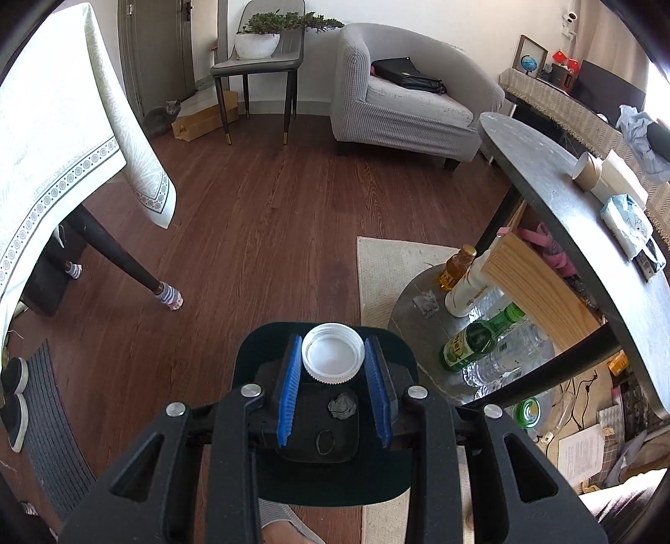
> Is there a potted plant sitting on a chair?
Yes, there is.
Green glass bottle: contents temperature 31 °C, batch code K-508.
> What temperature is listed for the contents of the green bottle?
31 °C
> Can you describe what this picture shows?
A gripper holds a white lid over a dark bin in a room with a wooden floor, an armchair, a plant on a chair, and a round table with bottles on its lower shelf.
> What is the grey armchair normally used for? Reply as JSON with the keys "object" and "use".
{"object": "grey armchair", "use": "sitting and relaxing"}
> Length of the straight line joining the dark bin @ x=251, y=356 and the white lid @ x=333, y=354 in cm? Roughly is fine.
21 centimeters
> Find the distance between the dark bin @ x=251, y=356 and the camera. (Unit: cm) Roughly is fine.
29 centimeters
